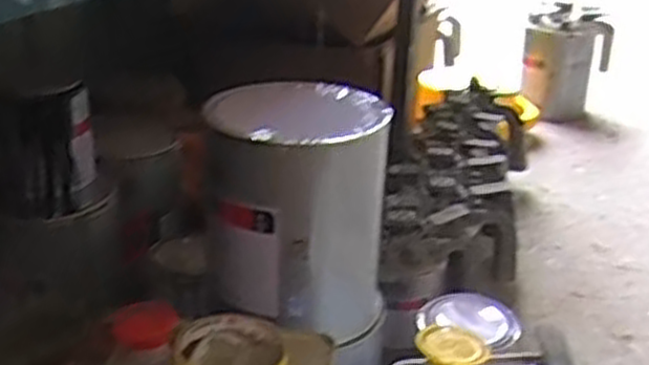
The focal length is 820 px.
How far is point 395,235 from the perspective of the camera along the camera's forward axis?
1.02 m

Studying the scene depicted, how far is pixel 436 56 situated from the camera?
2015 millimetres

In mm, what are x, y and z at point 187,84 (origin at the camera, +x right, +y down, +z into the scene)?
(-227, -162, 1353)

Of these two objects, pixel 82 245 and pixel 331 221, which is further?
pixel 82 245

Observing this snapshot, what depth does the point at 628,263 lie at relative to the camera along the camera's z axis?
1268mm

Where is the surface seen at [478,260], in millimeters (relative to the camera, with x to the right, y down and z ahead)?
(208, 106, 1113)

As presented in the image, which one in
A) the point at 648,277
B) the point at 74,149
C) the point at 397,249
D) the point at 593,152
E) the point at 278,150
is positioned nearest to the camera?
the point at 278,150

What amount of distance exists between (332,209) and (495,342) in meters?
0.29

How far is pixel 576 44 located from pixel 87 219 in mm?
1232

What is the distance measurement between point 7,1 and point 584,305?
0.92 meters

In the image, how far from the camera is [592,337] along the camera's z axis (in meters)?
1.09

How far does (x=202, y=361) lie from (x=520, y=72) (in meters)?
1.40

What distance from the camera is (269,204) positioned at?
0.67 meters

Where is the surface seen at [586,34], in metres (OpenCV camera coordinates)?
(0.555, -0.314, 1.760)

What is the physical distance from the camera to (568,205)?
1.41 metres

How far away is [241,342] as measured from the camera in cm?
63.4

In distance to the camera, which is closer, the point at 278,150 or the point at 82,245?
the point at 278,150

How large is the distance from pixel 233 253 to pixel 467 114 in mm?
814

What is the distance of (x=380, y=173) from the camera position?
2.346 feet

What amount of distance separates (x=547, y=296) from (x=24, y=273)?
0.72 m

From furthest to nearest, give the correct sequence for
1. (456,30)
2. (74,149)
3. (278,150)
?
(456,30) > (74,149) > (278,150)

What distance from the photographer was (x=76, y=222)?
874mm

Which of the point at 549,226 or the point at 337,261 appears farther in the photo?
the point at 549,226
